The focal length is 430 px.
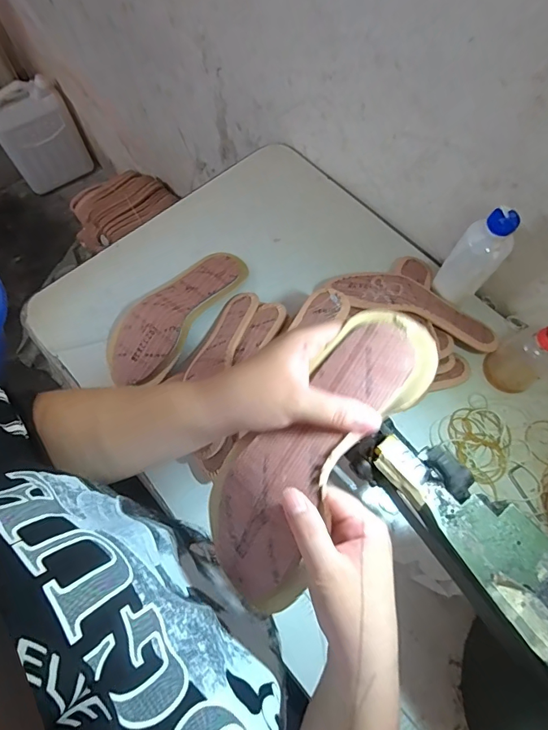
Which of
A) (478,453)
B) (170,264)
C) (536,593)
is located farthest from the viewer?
(170,264)

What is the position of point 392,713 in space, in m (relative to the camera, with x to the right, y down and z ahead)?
(0.075, 0.221, 0.270)

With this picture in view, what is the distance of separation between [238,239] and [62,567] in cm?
54.3

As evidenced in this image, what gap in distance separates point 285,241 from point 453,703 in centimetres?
61.7

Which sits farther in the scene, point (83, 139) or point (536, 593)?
point (83, 139)

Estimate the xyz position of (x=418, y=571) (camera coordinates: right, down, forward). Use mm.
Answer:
(167, 238, 490)

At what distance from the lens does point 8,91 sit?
143.6 cm

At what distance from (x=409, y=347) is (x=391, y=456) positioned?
0.108 metres

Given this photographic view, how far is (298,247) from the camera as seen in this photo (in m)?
0.667

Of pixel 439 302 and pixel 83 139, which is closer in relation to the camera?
pixel 439 302

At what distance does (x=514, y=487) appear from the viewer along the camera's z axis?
52.3 cm

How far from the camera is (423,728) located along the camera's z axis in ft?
1.448

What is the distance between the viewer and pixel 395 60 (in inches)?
19.65

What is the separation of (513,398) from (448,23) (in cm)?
44.0

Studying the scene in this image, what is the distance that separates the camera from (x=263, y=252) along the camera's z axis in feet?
2.180

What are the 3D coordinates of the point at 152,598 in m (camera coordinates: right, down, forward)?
(-0.072, 0.139, 0.253)

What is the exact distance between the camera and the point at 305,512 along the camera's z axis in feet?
0.929

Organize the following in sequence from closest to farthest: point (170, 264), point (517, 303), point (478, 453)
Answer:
1. point (478, 453)
2. point (517, 303)
3. point (170, 264)

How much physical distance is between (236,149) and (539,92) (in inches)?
23.80

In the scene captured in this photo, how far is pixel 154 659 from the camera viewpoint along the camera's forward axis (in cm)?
23.5

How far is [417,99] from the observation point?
508 millimetres

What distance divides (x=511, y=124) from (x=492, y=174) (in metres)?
0.058

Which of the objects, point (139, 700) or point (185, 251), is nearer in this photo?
point (139, 700)
